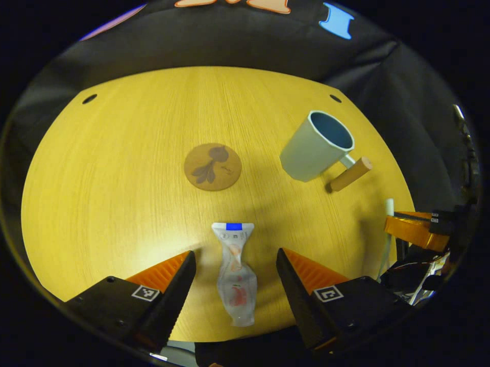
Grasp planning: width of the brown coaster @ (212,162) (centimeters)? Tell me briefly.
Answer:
Width-wise, the brown coaster @ (212,162) comes in at 8.6 centimeters.
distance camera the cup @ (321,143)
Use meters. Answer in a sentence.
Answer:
The cup @ (321,143) has a depth from the camera of 0.166 meters.
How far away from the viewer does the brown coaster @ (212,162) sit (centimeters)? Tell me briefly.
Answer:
The depth of the brown coaster @ (212,162) is 23.8 centimeters.
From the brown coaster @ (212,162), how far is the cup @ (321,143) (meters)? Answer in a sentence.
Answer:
In the real scene, the brown coaster @ (212,162) and the cup @ (321,143) are separated by 0.154 meters, point to point.
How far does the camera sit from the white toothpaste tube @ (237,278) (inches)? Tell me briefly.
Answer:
The white toothpaste tube @ (237,278) sits 5.8 inches from the camera.
